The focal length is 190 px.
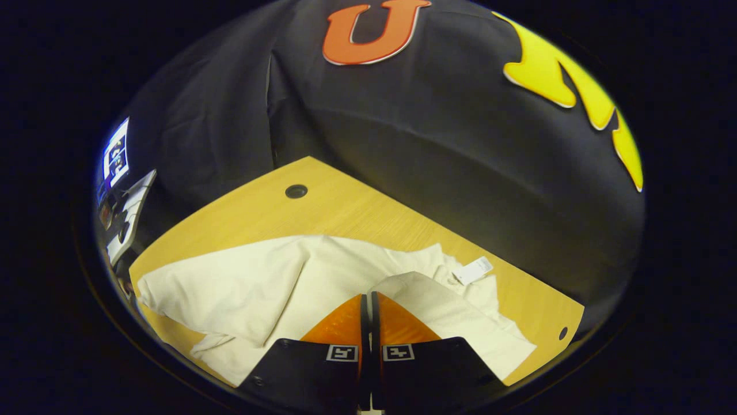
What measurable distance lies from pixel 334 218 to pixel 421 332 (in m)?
0.32

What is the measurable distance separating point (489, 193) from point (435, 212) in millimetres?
140

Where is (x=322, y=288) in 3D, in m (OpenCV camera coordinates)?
(-0.071, 0.130, 0.250)

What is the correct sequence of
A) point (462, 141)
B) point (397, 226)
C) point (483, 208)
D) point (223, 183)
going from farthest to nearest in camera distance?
point (223, 183), point (397, 226), point (483, 208), point (462, 141)

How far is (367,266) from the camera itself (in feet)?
0.93

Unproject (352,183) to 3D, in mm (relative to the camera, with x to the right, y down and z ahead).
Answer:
(-46, -86, 482)

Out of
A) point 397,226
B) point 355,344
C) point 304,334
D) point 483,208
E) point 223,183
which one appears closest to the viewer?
point 355,344

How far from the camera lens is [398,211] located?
417 mm

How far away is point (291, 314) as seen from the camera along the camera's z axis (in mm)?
208

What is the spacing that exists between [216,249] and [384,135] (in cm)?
44.6

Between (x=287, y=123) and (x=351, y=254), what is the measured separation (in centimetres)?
59.2

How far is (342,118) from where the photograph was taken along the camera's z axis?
0.40m

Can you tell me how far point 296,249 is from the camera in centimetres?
29.0

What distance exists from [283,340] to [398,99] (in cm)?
39.9

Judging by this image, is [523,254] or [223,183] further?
[223,183]

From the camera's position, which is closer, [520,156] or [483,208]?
[520,156]

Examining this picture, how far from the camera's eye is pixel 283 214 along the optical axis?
372 mm

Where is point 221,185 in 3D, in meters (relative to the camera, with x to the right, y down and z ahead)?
(-0.690, -0.139, 0.651)

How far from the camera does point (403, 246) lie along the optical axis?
341mm

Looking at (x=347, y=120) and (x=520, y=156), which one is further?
(x=347, y=120)

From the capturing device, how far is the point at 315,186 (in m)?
0.46

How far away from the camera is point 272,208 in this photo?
38.1cm

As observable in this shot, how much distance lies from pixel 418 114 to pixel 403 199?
0.23 meters
